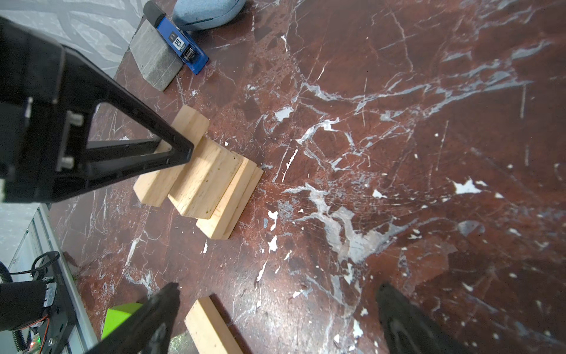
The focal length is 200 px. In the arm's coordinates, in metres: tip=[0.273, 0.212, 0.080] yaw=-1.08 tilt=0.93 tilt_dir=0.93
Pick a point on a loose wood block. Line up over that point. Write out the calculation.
Loose wood block: pixel (211, 327)
Where the gripper would land: (319, 278)
Error right in the image ≈ -0.095 m
Error up in the image ≈ -0.039 m
Image right, in the arm's axes = (cos(yaw), sin(yaw)) = (cos(-1.08), sin(-1.08)) = (0.471, -0.882)
Image up, in the arm's axes = (-sin(yaw), cos(yaw)) = (0.882, 0.471)
Move = error right × image right + error up × image up = -0.095 × (0.471, -0.882) + (-0.039) × (0.882, 0.471) = (-0.079, 0.065) m
Goal = tip + move = (0.273, 0.212) + (-0.079, 0.065) = (0.194, 0.277) m
Distance to move = √((-0.079)² + 0.065²) = 0.102 m
Already lined up (within 0.02 m)? 0.102 ≥ 0.02, so no
